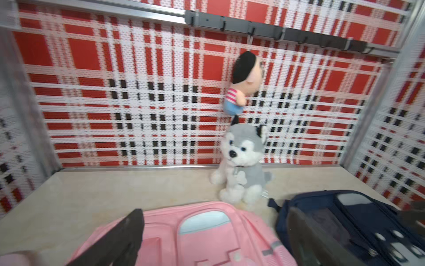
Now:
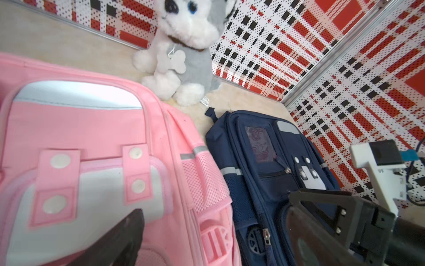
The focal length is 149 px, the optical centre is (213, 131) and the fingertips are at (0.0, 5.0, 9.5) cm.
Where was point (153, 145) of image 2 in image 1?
[243, 248]
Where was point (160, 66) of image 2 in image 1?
[229, 183]
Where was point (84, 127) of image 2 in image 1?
[207, 243]
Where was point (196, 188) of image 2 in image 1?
out of view
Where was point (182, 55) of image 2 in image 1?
[243, 173]
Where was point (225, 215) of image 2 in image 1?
out of view
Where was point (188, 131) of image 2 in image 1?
[262, 229]
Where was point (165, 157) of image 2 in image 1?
[253, 256]
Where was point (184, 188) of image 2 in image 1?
out of view
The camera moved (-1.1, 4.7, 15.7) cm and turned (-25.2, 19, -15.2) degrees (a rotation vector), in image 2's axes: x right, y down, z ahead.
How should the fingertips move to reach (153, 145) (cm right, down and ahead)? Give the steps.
Same point in image 1: (243, 248)
Lens distortion: small, but non-square pixels can throw off triangulation
Estimated depth ≈ 19.3 cm
Right of the camera = (x - centre x) · depth / focal length = (153 - 213) · 19.3 / 149 = -7.8 cm
Down from the camera = (y - centre y) · depth / focal length = (145 - 131) · 19.3 / 149 = 1.8 cm
From the fingertips = (right, down, depth) - fingertips = (-7.8, 1.8, 19.3) - (0.0, 5.0, 9.5) = (-7.8, -3.2, 9.8) cm
Between the fingers? no
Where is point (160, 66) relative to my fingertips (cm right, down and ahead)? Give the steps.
Same point in image 1: (229, 183)
Lens distortion: small, but non-square pixels can throw off triangulation
Estimated depth ≈ 27.1 cm
Right of the camera ≈ -9.7 cm
Down from the camera ≈ -11.0 cm
From the fingertips = (right, down, depth) - fingertips = (-9.7, -11.0, 27.1) - (0.0, 5.0, 9.5) = (-9.7, -16.0, 17.6) cm
Between the fingers? no
